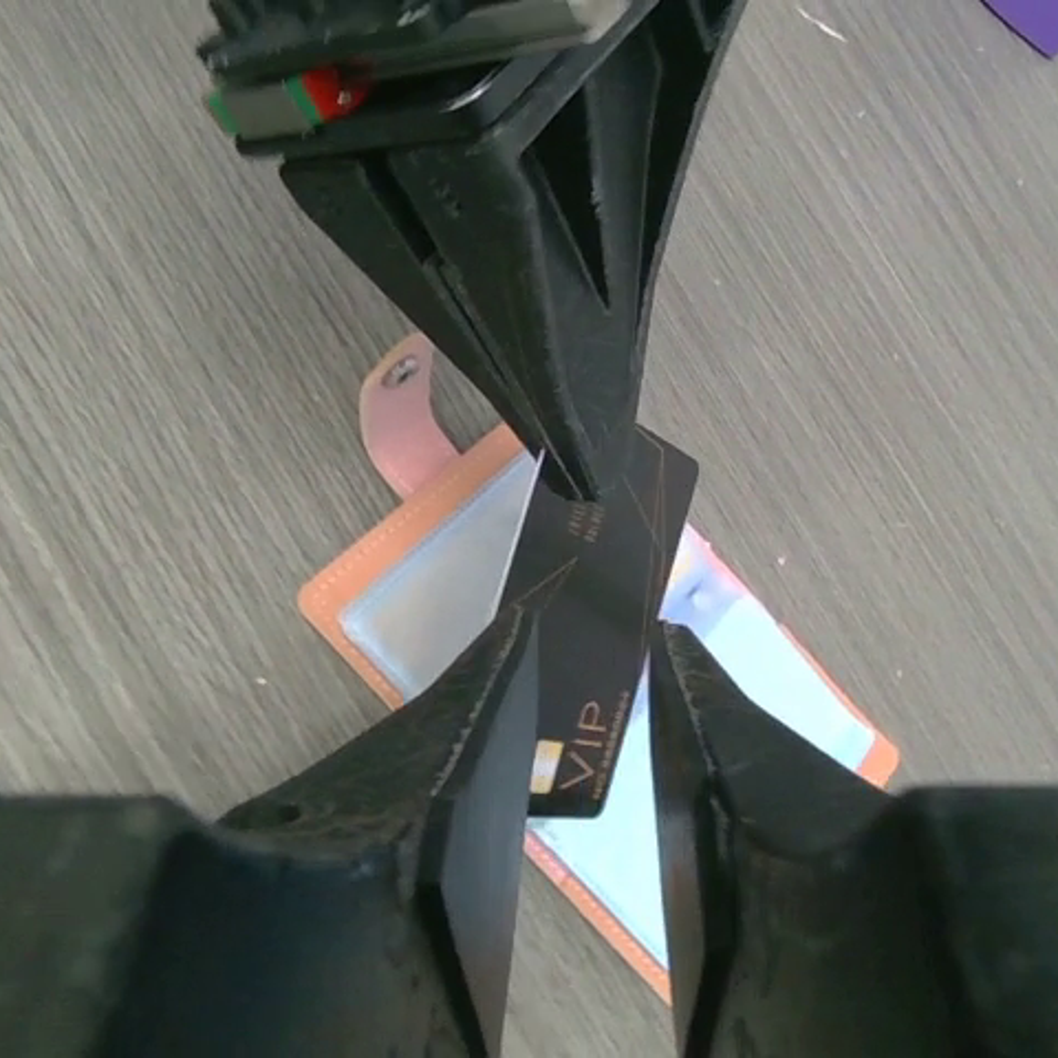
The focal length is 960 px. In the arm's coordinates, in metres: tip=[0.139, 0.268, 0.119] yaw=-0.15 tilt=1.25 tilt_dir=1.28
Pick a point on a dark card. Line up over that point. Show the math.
Dark card: pixel (594, 552)
Spot straight below the gripper: (417, 726)
Gap right in the picture ≈ 0.017 m
Gap up in the picture ≈ 0.028 m
Picture right, in the arm's axes = (cos(yaw), sin(yaw)) = (cos(-0.15), sin(-0.15)) = (0.989, -0.149)
Picture up, in the arm's axes = (-sin(yaw), cos(yaw)) = (0.149, 0.989)
Move = gap right × picture right + gap up × picture up = 0.017 × (0.989, -0.149) + 0.028 × (0.149, 0.989) = (0.021, 0.025) m
Goal = tip + move = (0.139, 0.268) + (0.021, 0.025) = (0.160, 0.293) m
Distance to move = √(0.021² + 0.025²) = 0.033 m
Lined up before the move (within 0.02 m)? 0.033 ≥ 0.02, so no
